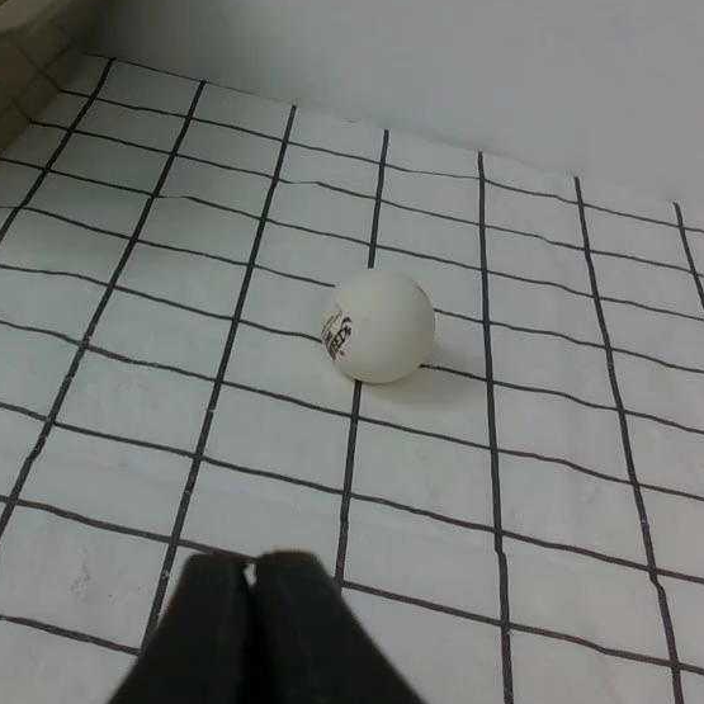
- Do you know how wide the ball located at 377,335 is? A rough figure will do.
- Around 4 cm
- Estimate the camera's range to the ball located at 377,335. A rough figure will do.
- Around 40 cm
